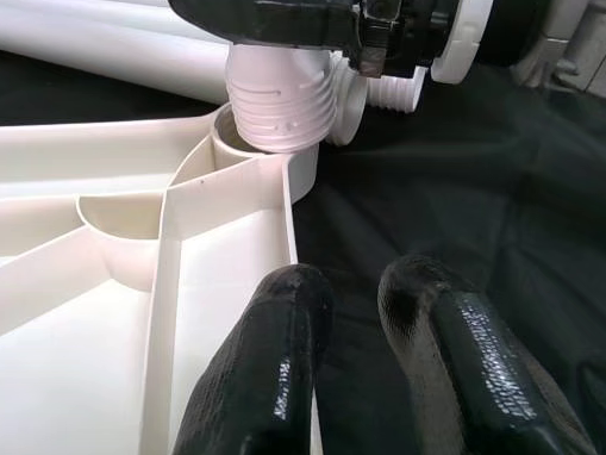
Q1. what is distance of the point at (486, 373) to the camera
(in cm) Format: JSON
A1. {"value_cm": 6}

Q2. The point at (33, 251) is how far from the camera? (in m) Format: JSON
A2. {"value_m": 0.18}

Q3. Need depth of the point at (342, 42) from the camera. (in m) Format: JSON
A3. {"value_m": 0.17}

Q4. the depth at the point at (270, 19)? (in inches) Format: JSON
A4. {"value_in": 6}

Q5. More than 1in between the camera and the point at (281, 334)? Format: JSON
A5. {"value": true}

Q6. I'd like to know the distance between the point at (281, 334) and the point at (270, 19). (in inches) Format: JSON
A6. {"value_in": 5}

